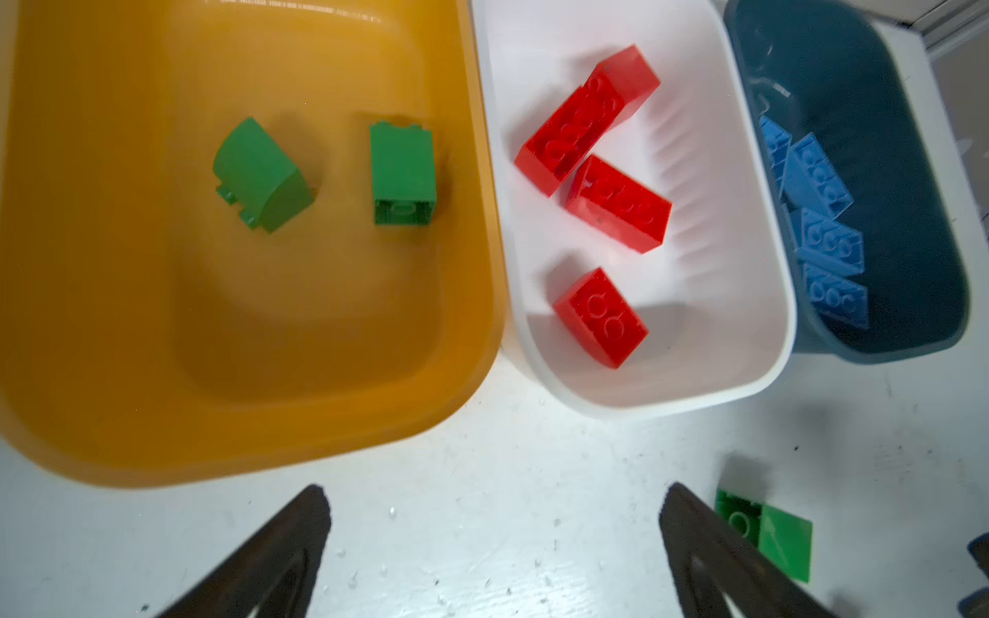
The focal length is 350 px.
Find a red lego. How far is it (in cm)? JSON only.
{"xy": [592, 307], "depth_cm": 20.6}
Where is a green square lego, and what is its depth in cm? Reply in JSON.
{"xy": [770, 529], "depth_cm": 19.9}
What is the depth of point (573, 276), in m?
0.227
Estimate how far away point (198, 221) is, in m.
0.175
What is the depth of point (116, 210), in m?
0.147
